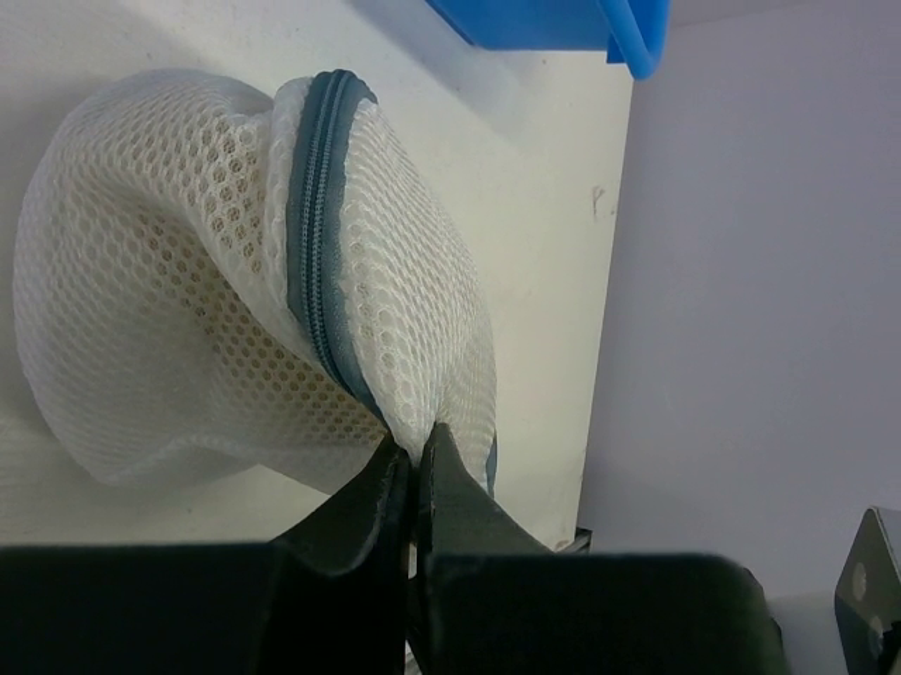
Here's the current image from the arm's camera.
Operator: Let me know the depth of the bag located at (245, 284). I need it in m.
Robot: 0.127 m
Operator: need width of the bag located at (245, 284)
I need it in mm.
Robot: 127 mm
